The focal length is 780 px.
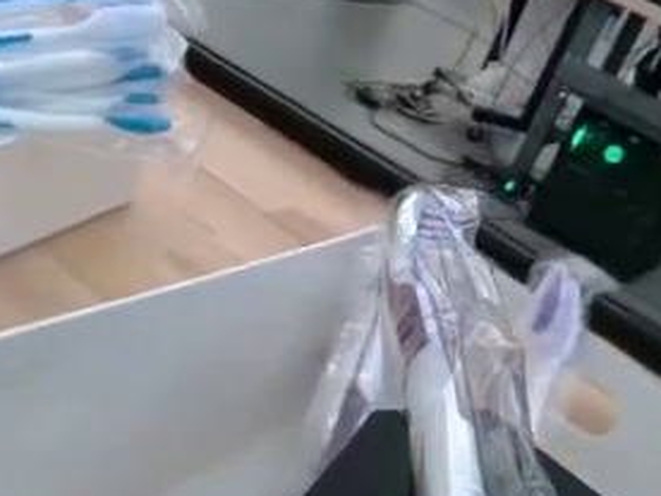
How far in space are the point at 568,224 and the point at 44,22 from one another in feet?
9.581

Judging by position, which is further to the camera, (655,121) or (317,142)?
(655,121)

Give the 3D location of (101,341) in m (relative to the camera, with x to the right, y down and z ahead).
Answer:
(-0.055, 0.023, 0.190)

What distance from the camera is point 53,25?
1.070 ft

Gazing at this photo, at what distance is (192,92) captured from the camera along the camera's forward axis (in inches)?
21.82

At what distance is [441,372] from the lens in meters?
0.094

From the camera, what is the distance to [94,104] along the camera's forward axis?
327 millimetres

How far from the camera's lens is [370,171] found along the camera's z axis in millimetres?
512

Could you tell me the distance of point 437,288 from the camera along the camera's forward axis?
4.23 inches

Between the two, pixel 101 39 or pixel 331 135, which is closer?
pixel 101 39

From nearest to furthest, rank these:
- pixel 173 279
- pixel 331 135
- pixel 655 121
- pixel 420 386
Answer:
pixel 420 386
pixel 173 279
pixel 331 135
pixel 655 121

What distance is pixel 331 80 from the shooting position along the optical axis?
3823mm

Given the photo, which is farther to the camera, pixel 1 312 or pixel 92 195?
pixel 92 195

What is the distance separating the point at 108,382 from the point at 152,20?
0.190 metres

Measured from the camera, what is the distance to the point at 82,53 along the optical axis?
319 mm

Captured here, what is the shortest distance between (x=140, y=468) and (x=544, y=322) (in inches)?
4.96

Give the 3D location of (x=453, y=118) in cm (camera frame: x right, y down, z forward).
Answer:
(61.8, -63.8, 391.9)

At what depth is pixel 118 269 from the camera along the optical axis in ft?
1.125

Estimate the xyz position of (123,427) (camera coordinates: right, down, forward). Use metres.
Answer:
(-0.056, 0.049, 0.209)

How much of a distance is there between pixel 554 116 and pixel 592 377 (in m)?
3.203

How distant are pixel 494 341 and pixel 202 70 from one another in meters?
0.514

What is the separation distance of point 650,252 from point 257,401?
2972 millimetres

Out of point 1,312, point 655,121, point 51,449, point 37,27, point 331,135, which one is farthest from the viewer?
point 655,121
